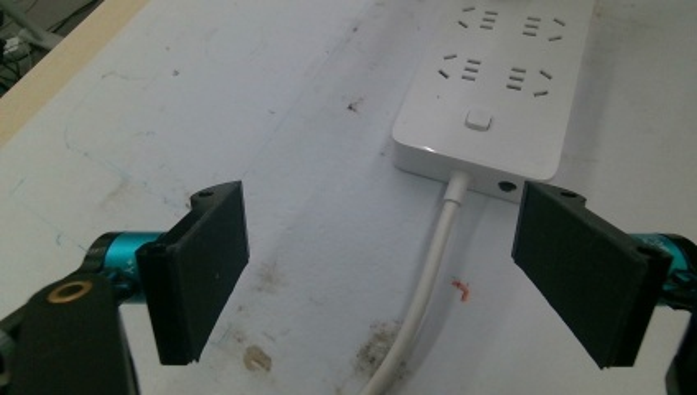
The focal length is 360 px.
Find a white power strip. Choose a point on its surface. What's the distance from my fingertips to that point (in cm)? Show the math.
Where the fingertips would meet: pixel (379, 221), depth ≈ 11.4 cm
White power strip: pixel (482, 119), depth ≈ 18.9 cm
Ahead = object depth − fingertip depth = 18.9 − 11.4 = 7.5 cm
Right of the fingertips ≈ 6.1 cm
Down from the fingertips ≈ -4.9 cm
Distance = √(ahead² + right² + down²) = √(7.5² + 6.1² + (-4.9)²) = 10.8 cm
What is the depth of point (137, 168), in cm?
25.3
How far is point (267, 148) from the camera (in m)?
0.242
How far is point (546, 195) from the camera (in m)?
0.094
